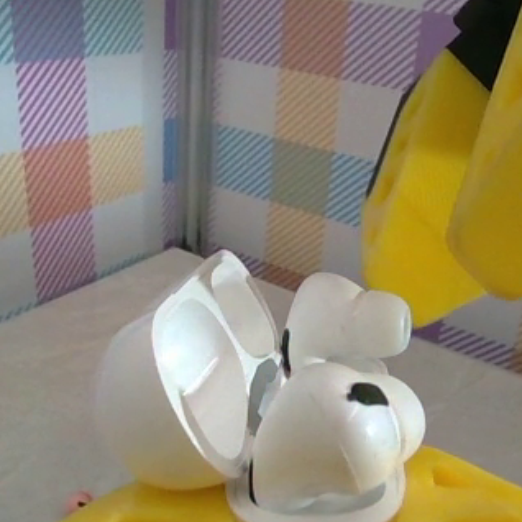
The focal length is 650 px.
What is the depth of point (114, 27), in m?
0.730
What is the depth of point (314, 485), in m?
0.073
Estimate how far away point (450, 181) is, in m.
0.136
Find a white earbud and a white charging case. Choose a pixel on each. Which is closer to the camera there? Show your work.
White earbud: at (338, 319), depth ≈ 10.1 cm
White charging case: at (187, 375), depth ≈ 7.7 cm
Depths: 7.7 < 10.1
Answer: white charging case
